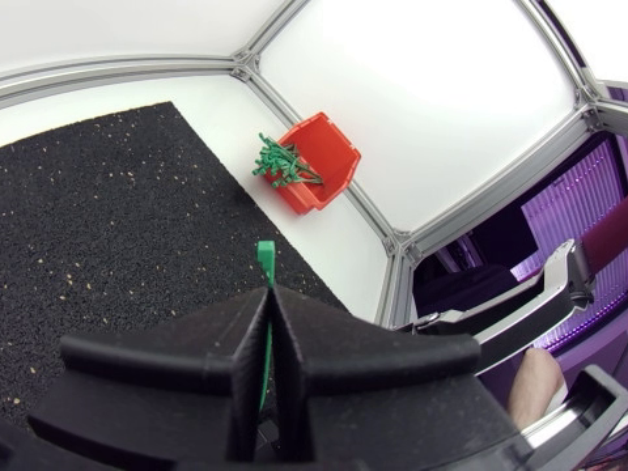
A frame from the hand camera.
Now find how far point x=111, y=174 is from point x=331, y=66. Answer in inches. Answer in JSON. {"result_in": 24.4}
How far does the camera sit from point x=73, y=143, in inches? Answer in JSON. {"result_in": 10.7}
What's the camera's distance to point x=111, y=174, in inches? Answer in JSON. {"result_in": 11.9}
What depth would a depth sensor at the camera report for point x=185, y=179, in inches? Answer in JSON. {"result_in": 15.6}
